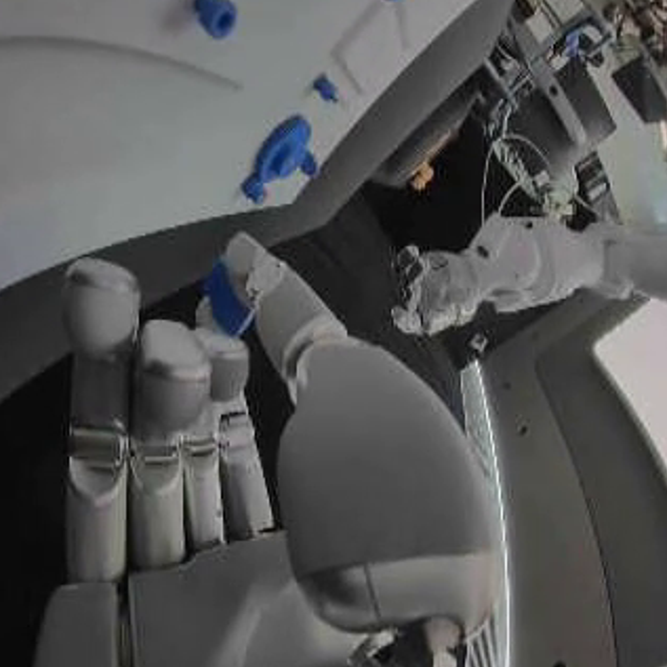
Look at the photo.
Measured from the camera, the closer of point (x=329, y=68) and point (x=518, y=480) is point (x=329, y=68).
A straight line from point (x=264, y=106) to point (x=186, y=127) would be 7 cm long.
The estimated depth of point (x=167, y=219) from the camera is 19 cm.
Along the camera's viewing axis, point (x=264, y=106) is 18 cm out.
